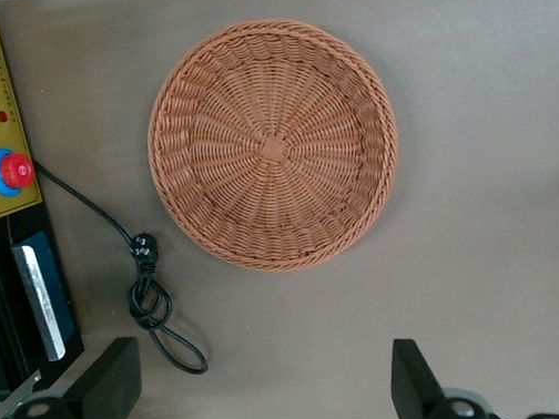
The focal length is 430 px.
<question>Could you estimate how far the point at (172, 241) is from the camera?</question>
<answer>602 mm</answer>
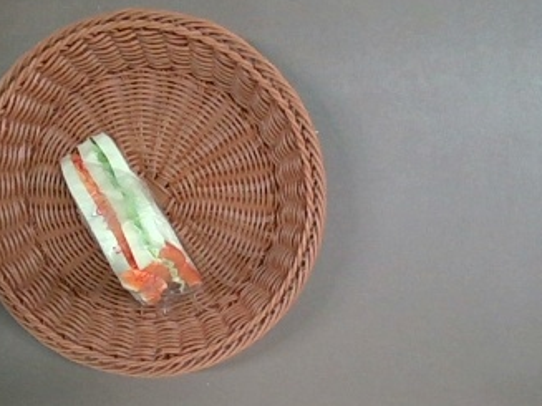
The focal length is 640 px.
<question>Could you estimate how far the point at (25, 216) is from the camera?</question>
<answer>555 mm</answer>
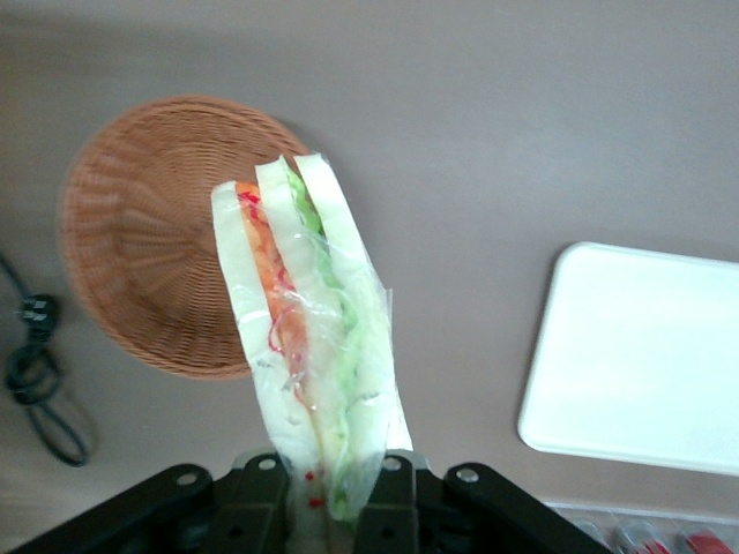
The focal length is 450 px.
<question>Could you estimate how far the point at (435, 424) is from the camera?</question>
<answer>563 mm</answer>
